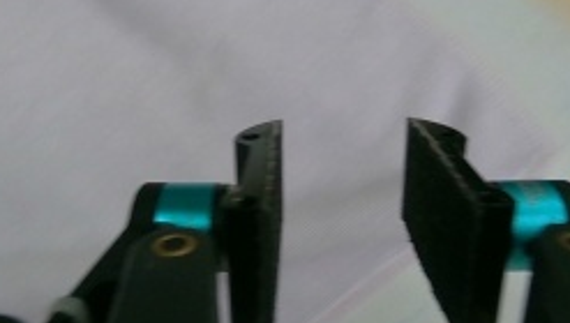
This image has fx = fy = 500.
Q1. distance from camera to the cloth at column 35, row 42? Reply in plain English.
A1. It's about 23.6 centimetres away.

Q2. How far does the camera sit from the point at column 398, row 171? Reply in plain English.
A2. Looks like 22.3 centimetres.

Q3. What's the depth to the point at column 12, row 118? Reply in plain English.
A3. Close to 21.9 centimetres.

